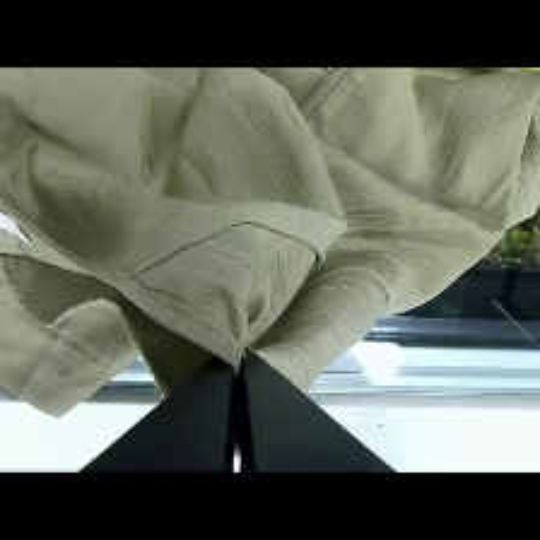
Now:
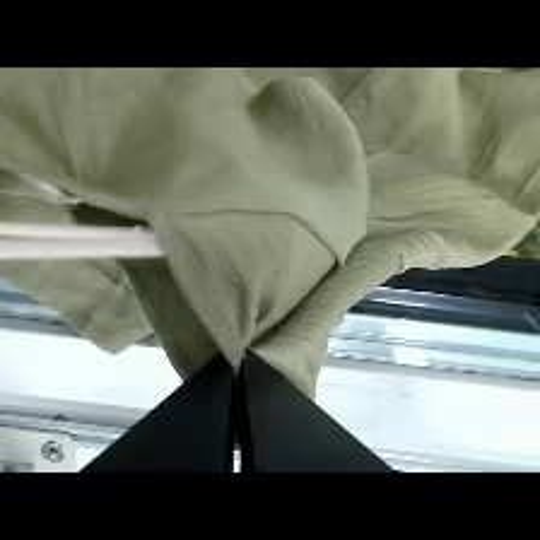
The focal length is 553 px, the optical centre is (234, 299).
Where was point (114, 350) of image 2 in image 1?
[58, 412]
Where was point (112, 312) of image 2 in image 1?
[52, 370]
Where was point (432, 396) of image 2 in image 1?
[413, 424]
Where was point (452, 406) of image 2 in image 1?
[434, 432]
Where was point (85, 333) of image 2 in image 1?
[23, 396]
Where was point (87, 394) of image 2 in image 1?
[35, 460]
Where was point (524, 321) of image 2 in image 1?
[502, 337]
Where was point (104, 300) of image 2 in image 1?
[42, 357]
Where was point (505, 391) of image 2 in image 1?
[488, 411]
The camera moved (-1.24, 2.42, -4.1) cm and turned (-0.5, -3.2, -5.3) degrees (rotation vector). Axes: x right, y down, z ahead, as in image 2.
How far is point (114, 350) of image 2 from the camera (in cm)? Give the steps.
Same point in image 1: (58, 412)
Lens distortion: small
Without the rotation = (58, 412) rotated by (0.5, 3.2, 5.3) degrees = (82, 390)
Parallax in y = 390 − 350 = 40 px
Pixels from centre = 390 − 299 = 91 px
Depth = (focal length × move down − pixels from centre × move ahead) / parallax = (553 × 2.42 − 91 × (-4.1)) / 40 = (1338.26 − (-373.1)) / 40 = 1711.36 / 40 = 42.8 cm
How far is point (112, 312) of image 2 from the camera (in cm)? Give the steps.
Same point in image 1: (52, 370)
Lens distortion: small
Without the rotation = (52, 370) rotated by (0.5, 3.2, 5.3) degrees = (80, 349)
Parallax in y = 349 − 312 = 37 px
Pixels from centre = 349 − 299 = 50 px
Depth = (focal length × move down − pixels from centre × move ahead) / parallax = (553 × 2.42 − 50 × (-4.1)) / 37 = (1338.26 − (-205)) / 37 = 1543.26 / 37 = 41.7 cm
